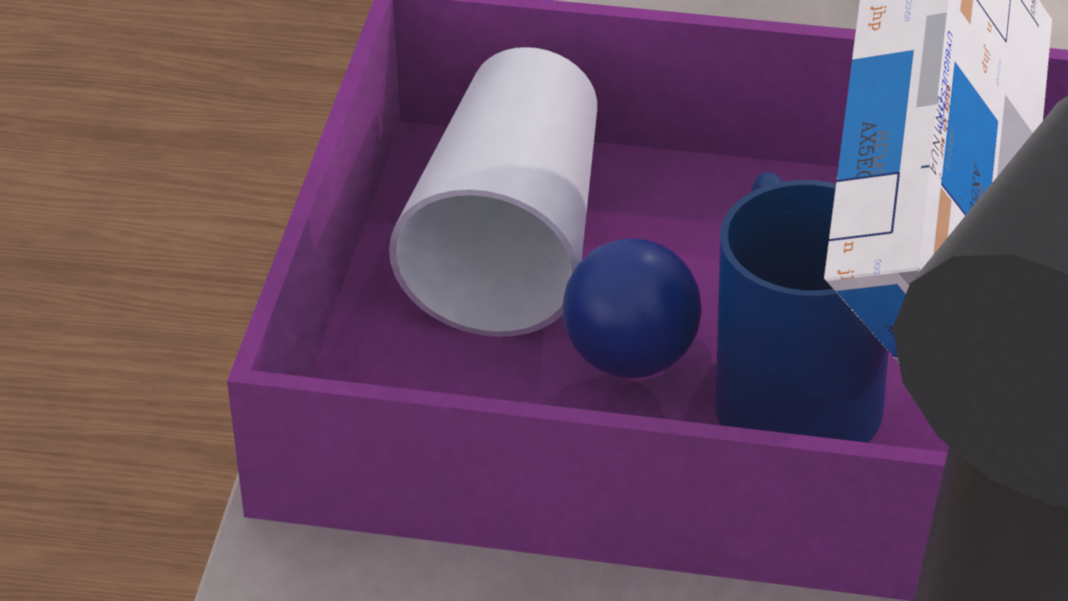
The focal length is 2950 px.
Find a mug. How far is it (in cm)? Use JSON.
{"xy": [791, 332], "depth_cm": 114.0}
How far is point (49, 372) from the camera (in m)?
2.60
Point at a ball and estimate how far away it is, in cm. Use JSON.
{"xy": [632, 308], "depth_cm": 117.4}
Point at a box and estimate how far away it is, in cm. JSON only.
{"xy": [927, 135], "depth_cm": 109.1}
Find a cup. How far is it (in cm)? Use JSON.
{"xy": [516, 160], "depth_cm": 121.4}
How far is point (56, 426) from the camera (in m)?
2.55
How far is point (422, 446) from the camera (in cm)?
113.0
